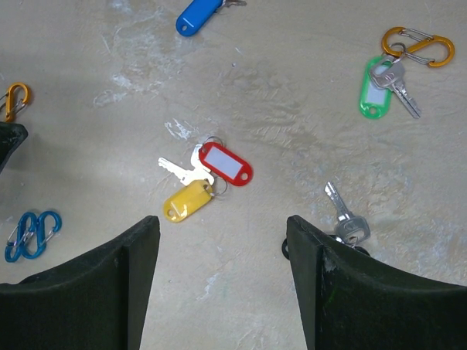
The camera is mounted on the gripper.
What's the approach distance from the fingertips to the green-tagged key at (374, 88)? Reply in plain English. Along where the gripper points, the separation between its tips and the green-tagged key at (374, 88) is 12.8 cm.
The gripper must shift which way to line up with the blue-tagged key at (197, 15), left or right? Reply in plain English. In the photo, the blue-tagged key at (197, 15) is found to the left of the gripper.
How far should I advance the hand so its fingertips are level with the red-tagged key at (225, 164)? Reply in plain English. The along-axis distance from the fingertips to the red-tagged key at (225, 164) works out to 9.3 cm.
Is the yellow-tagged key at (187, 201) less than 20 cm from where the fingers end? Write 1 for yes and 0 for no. 1
